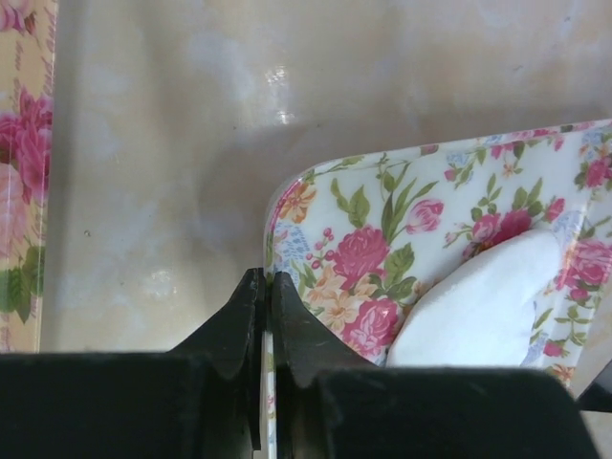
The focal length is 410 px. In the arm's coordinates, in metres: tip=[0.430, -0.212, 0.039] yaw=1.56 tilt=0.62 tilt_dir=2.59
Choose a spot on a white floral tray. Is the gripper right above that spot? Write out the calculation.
White floral tray: pixel (382, 219)
Going straight down, the gripper lands at: (251, 263)
Offset right in the picture ≈ 0.047 m
Offset up in the picture ≈ 0.020 m
Picture right, in the arm's axes = (cos(yaw), sin(yaw)) = (cos(1.56), sin(1.56)) = (0.011, 1.000)
Picture up, in the arm's axes = (-sin(yaw), cos(yaw)) = (-1.000, 0.011)
Move = offset right · picture right + offset up · picture up = 0.047 · (0.011, 1.000) + 0.020 · (-1.000, 0.011) = (-0.019, 0.047) m
Target = tip + move = (0.430, -0.212) + (-0.019, 0.047) = (0.411, -0.165) m
Length of the move = √((-0.019)² + 0.047²) = 0.051 m
Lined up (within 0.02 m)? 0.051 ≥ 0.02, so no
